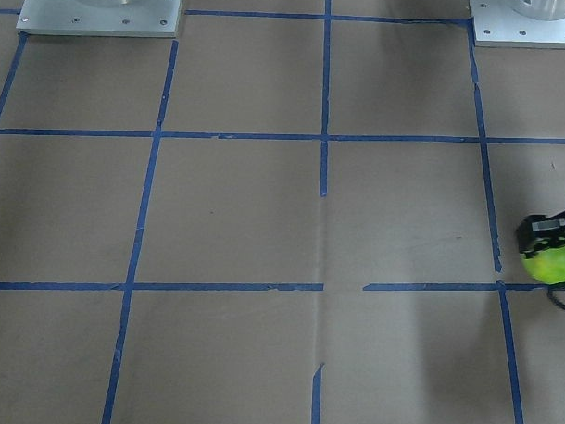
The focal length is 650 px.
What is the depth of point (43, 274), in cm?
84.2
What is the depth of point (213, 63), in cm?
103.3
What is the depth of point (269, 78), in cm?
102.8
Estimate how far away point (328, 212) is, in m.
0.907
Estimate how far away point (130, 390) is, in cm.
77.4
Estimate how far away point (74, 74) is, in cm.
100.6
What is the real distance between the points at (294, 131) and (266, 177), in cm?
8.8
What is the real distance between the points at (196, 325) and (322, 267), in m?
0.177
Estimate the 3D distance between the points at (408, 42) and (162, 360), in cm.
62.6
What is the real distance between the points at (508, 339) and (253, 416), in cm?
33.2
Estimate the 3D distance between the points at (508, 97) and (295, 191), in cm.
37.7
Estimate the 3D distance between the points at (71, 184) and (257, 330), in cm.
34.7
